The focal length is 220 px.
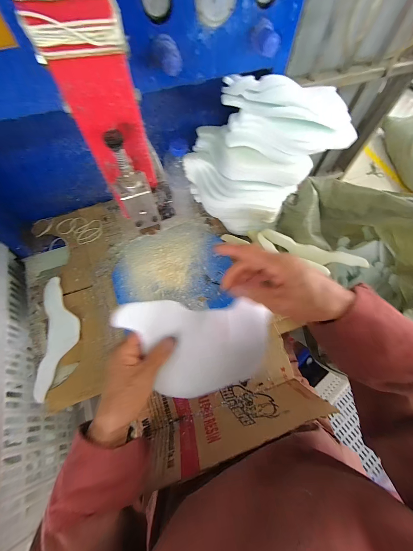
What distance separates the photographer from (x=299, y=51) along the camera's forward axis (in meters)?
0.555

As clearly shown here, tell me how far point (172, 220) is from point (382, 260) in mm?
754

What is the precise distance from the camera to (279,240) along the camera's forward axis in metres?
0.560

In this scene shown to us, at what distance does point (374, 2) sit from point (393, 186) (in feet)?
4.391

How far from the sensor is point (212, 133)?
458 millimetres

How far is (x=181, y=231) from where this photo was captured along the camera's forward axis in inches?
24.05

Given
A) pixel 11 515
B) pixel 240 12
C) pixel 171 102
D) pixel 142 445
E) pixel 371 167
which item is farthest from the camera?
pixel 371 167

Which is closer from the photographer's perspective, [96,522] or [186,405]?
[96,522]

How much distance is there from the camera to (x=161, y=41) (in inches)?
12.76

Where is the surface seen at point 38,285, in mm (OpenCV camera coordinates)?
(-420, 24, 557)

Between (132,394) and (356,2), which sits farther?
(356,2)

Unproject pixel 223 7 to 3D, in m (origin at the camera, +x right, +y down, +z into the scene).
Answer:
(0.024, -0.379, 0.316)

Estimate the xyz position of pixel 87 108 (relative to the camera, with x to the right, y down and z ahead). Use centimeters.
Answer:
(-10.8, -15.1, 20.2)

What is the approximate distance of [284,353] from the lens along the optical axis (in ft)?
1.669

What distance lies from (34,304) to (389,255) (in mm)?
1133

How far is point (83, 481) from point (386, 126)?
243.1 centimetres

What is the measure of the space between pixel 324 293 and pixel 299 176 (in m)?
0.330

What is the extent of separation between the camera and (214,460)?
34.1 cm

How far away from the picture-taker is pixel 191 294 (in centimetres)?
54.0

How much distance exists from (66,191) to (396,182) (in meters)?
1.954

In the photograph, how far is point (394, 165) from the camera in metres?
1.558

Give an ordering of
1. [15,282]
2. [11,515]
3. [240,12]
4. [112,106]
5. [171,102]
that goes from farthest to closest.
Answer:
[15,282], [171,102], [11,515], [240,12], [112,106]

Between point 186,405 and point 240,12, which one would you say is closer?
point 240,12
